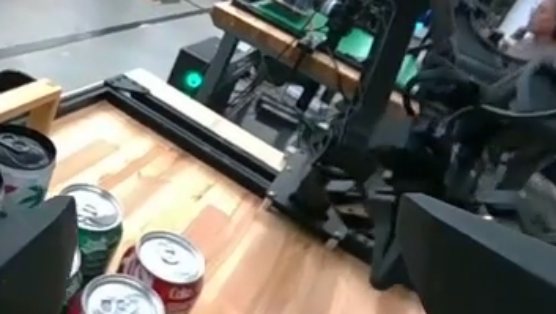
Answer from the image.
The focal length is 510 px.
**0.05 m: is the surface at (437, 286) farther than that from the camera?**
yes

**0.2 m: is the surface at (528, 153) farther than that from the camera?**
yes

**0.13 m: is the surface at (489, 239) farther than that from the camera?**
no

**1 m: is the surface at (400, 26) farther than that from the camera?**
no

**1.7 m: is the surface at (415, 311) farther than that from the camera?**
no

